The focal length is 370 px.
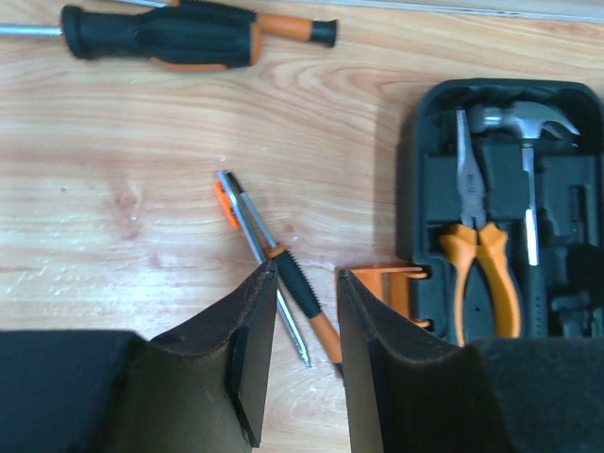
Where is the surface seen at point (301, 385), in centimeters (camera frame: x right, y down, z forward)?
(-0.4, 9.5, 22.3)

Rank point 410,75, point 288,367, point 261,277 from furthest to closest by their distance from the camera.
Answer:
point 410,75 > point 288,367 > point 261,277

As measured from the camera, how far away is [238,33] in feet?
0.618

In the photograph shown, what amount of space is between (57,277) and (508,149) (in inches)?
10.63

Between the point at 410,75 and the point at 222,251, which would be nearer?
the point at 222,251

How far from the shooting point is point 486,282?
9.02 inches

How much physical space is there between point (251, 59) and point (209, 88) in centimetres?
3.2

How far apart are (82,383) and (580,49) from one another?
1.192ft

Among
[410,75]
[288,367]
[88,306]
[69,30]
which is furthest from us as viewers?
[410,75]

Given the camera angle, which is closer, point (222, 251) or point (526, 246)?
point (222, 251)

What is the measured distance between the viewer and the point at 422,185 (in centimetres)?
21.1

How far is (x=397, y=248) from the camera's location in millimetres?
227

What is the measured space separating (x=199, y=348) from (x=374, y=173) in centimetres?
18.9

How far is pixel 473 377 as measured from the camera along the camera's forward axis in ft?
0.112

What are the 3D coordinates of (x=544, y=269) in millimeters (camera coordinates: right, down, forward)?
(163, 27, 252)

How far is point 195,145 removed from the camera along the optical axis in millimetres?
210

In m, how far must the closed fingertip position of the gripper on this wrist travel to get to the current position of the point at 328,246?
0.080

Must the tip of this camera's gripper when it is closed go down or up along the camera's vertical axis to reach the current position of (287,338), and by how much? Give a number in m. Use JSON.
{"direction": "down", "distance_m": 0.047}

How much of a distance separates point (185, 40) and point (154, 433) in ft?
0.620

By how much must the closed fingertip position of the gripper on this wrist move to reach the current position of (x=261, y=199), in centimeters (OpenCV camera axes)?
(-2.6, -3.6, 6.9)

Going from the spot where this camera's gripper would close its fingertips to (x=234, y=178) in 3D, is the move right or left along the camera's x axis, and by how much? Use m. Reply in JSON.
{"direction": "left", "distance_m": 0.041}

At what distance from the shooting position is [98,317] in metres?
0.198

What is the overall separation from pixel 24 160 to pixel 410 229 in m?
0.210

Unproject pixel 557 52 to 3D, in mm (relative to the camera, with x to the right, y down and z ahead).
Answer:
(185, -131, 269)

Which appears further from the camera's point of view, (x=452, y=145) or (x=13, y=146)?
(x=452, y=145)

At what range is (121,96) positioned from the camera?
7.92 inches

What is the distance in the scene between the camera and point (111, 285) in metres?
0.199
